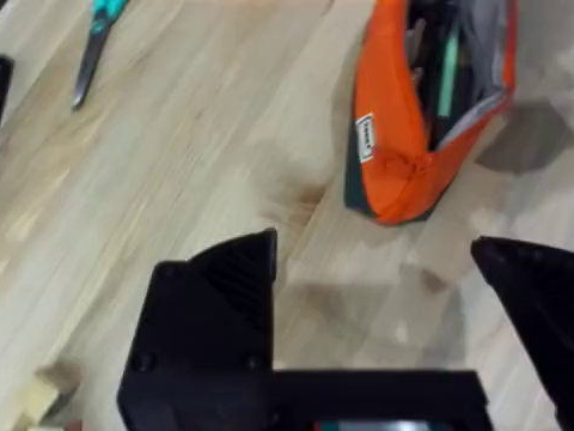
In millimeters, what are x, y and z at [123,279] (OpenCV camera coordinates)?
(-150, 59, 396)

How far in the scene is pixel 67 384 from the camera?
370mm

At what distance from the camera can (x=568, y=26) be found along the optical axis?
429mm

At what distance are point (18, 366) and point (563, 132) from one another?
0.538 m

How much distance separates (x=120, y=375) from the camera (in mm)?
375

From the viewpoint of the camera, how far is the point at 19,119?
1.453 ft

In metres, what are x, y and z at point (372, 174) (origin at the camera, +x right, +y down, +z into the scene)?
(0.069, -0.034, 0.356)

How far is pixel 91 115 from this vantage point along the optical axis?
43.9 centimetres

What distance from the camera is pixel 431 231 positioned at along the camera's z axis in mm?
390

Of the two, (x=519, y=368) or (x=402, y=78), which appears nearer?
(x=402, y=78)

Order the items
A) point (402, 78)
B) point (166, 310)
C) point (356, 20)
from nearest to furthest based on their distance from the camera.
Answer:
point (166, 310)
point (402, 78)
point (356, 20)

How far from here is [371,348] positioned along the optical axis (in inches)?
14.51

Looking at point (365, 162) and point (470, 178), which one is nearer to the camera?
point (365, 162)

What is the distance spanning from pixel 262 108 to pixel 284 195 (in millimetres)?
92

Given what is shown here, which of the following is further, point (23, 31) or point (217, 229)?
point (23, 31)

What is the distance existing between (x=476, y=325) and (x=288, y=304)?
159 mm

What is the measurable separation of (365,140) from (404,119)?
0.170ft

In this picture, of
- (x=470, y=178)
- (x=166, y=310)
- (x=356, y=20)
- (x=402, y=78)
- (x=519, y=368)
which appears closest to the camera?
(x=166, y=310)

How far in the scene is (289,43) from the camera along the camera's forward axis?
44.4 cm

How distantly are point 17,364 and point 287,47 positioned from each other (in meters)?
0.393

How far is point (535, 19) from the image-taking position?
0.433m

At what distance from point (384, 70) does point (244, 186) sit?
16.0 cm

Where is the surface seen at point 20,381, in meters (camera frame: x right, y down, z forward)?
(-0.237, 0.147, 0.381)
